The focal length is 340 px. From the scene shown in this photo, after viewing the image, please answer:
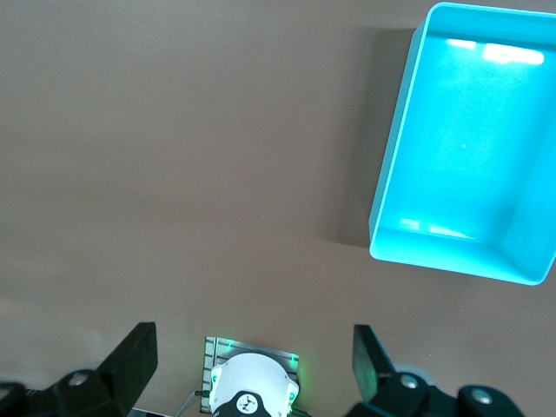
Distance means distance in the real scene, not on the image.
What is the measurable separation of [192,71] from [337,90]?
0.23m

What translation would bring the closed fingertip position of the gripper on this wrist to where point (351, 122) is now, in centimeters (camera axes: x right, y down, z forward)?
(12.0, -19.3, 35.2)

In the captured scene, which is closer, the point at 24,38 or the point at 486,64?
the point at 486,64

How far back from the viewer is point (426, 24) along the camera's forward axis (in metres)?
0.37

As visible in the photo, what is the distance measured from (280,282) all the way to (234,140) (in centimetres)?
27.3

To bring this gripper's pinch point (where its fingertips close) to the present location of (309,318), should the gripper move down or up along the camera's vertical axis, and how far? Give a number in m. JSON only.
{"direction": "down", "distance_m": 0.150}

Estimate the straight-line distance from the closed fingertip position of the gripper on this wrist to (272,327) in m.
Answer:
0.54

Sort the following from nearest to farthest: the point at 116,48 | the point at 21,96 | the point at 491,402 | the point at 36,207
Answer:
the point at 491,402 → the point at 116,48 → the point at 21,96 → the point at 36,207

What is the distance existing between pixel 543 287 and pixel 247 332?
54.1cm

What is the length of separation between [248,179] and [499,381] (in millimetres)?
618

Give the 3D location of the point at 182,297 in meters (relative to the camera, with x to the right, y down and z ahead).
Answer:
(-0.194, 0.175, 0.671)

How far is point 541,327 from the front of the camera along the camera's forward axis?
59.5cm

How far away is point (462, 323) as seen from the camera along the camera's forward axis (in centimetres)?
61.2

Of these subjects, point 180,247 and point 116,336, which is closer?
point 180,247

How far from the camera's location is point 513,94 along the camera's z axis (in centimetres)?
47.4

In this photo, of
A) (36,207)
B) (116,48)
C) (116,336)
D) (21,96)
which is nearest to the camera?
(116,48)

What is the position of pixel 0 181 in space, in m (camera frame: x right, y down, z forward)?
(-0.528, -0.054, 0.629)

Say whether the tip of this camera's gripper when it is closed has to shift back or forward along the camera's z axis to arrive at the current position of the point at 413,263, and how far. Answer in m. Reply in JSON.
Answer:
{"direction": "forward", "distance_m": 0.306}

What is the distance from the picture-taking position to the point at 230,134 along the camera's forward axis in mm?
545

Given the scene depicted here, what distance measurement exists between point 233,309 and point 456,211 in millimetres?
443

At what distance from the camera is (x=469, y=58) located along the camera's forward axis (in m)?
0.47

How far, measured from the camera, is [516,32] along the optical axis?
41.8 cm

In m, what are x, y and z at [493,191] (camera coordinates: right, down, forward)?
(0.335, -0.029, 0.522)

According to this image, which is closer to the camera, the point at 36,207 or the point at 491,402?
the point at 491,402

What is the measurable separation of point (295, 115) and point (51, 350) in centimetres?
76.6

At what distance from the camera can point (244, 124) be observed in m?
0.54

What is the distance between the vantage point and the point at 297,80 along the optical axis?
0.50 meters
